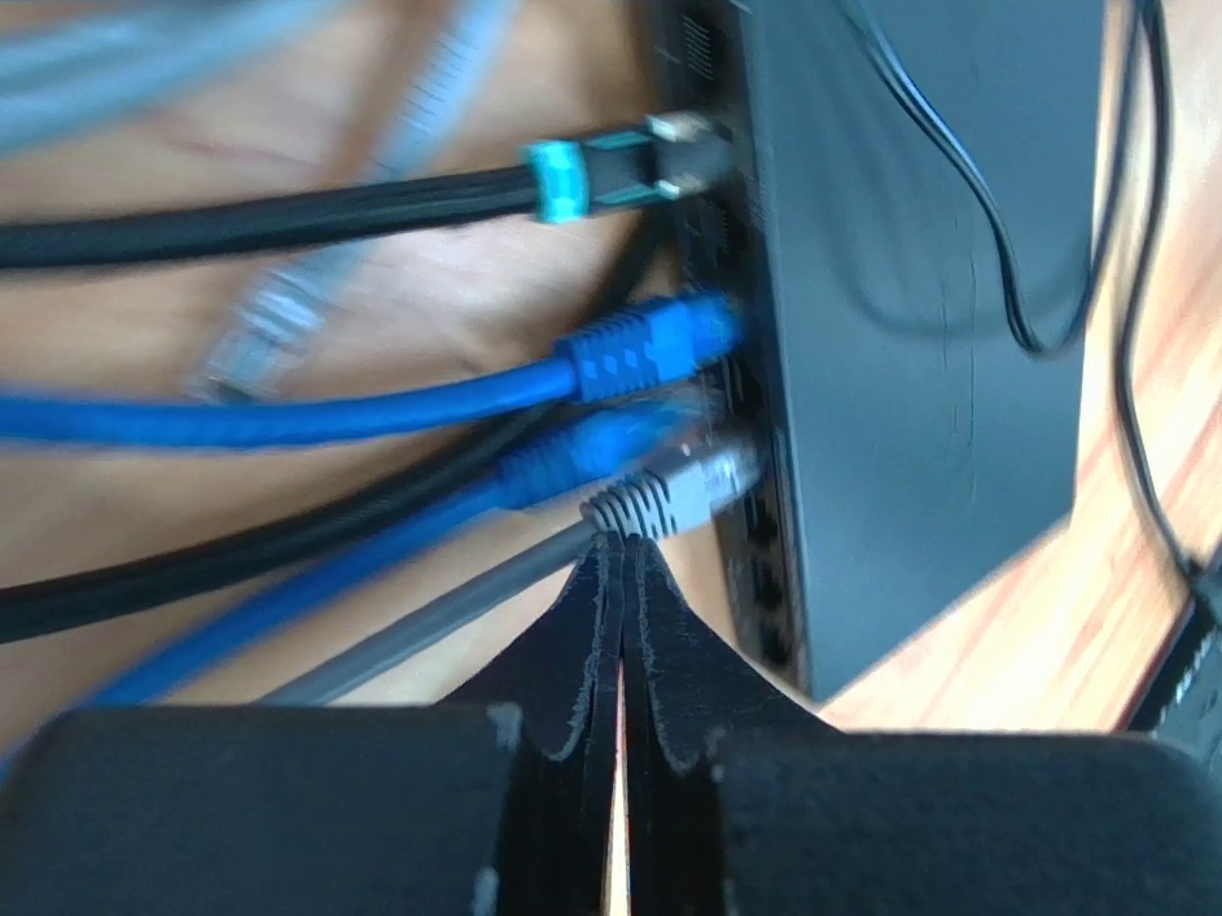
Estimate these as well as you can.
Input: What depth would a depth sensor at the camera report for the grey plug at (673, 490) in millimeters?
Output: 152
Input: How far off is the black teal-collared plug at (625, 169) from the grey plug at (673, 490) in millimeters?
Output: 56
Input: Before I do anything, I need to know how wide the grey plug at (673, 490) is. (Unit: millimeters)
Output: 14
